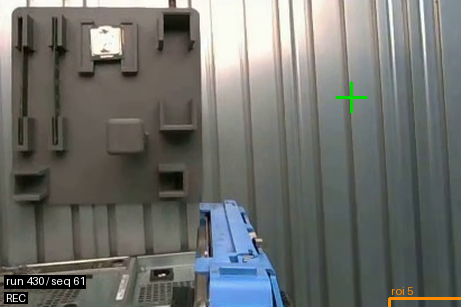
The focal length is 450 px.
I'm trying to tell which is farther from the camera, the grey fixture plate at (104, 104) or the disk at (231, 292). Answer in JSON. {"value": "grey fixture plate"}
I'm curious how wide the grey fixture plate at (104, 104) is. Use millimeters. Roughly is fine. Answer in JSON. {"value_mm": 200}
